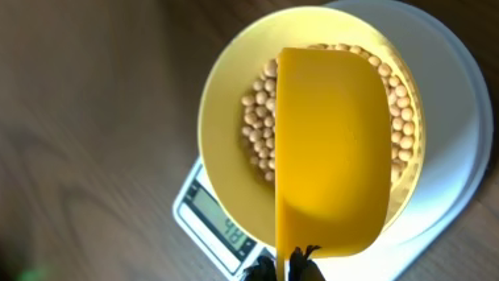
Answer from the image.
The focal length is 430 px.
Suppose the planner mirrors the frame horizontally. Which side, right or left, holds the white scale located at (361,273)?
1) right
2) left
2
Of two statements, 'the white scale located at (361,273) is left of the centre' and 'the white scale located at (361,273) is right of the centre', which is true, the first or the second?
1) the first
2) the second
2
